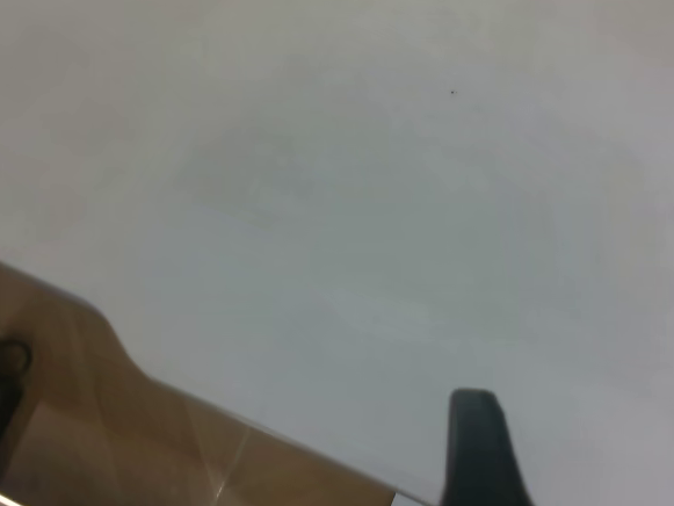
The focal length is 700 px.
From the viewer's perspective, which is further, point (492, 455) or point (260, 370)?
point (260, 370)

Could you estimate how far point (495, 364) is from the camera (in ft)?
1.396

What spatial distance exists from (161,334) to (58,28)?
23.3 centimetres

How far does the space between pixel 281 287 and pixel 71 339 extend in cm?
121.2

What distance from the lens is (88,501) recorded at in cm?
140.8

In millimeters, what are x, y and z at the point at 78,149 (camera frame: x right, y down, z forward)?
(-167, -67, 461)

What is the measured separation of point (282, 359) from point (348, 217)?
0.102m

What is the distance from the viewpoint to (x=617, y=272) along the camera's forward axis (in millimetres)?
453

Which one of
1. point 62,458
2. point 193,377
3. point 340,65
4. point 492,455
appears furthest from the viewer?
point 62,458

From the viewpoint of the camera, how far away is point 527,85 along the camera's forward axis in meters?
0.502

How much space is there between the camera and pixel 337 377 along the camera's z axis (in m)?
0.416

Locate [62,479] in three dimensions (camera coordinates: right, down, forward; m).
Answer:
(-0.549, 0.454, 1.418)

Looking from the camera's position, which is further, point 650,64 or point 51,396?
point 51,396

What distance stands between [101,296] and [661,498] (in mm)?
346

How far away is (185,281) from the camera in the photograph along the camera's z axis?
432mm

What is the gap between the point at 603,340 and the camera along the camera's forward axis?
43.6 cm

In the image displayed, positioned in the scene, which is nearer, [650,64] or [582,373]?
[582,373]

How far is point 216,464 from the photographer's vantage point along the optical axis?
144.0cm

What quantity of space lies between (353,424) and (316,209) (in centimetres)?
13.8

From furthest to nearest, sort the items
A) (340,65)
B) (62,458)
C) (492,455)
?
(62,458)
(340,65)
(492,455)

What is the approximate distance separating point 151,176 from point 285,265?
0.345ft

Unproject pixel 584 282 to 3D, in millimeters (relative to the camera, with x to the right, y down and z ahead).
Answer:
(157, 19, 449)

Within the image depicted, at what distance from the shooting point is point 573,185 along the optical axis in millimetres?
475
